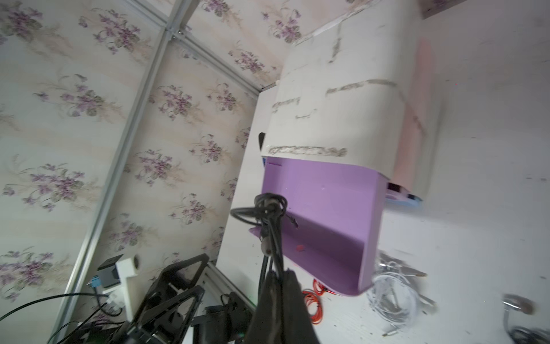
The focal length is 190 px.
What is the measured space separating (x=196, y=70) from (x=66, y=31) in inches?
13.47

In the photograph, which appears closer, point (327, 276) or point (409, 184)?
point (327, 276)

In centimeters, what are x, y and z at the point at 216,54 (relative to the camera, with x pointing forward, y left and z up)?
(74.5, 23.0, 42.1)

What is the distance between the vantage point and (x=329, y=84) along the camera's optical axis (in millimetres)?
245

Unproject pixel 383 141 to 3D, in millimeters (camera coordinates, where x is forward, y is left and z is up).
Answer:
(199, -110, 28)

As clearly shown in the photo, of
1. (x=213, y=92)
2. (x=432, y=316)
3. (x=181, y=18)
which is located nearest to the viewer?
(x=432, y=316)

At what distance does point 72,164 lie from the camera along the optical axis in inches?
21.00

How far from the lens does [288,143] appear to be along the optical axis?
27.3cm

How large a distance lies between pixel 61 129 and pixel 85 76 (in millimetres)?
152

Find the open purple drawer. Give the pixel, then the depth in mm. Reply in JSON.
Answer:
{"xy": [327, 205], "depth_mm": 290}

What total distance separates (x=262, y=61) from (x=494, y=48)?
0.61m

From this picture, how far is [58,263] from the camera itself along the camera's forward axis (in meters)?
0.52

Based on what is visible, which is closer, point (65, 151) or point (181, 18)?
point (65, 151)

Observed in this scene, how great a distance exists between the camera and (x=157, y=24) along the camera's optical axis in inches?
25.12

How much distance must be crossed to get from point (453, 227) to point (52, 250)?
90.5cm

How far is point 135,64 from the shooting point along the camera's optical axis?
0.61m

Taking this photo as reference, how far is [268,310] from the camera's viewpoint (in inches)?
2.70

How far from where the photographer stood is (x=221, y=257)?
0.72m
